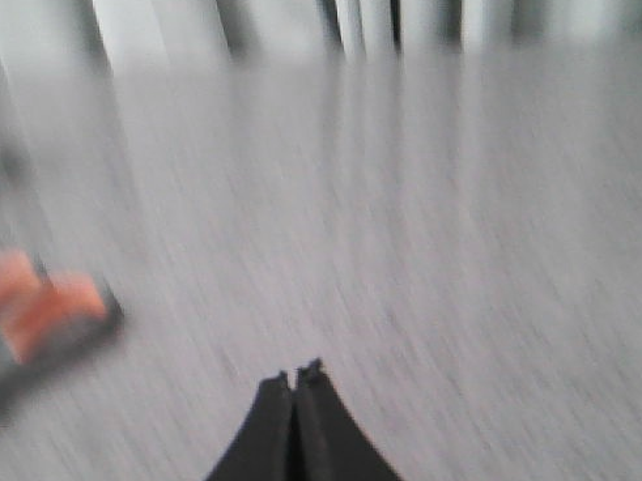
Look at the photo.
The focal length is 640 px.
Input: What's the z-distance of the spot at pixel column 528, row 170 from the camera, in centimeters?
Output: 37.7 centimeters
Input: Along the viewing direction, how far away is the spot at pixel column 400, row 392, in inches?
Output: 8.8 inches
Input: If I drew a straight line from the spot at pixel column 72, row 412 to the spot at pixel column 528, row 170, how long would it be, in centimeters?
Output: 27.6 centimeters
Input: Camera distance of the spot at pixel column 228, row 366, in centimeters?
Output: 24.3 centimeters
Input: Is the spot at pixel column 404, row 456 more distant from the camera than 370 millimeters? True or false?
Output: false
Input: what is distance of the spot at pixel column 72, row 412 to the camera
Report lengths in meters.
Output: 0.230 meters
